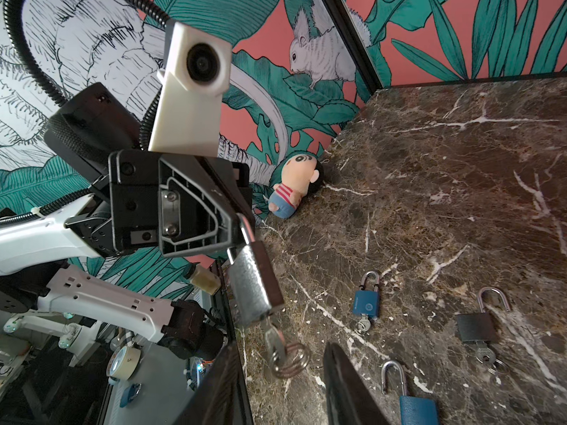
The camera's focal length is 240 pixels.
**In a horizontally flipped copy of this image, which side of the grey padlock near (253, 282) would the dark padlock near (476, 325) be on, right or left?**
Left

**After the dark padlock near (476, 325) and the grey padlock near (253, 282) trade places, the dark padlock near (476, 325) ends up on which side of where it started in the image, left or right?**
Left

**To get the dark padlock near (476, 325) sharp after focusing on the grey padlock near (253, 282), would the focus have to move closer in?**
No

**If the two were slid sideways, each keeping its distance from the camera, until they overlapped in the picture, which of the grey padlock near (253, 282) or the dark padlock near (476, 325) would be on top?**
The grey padlock

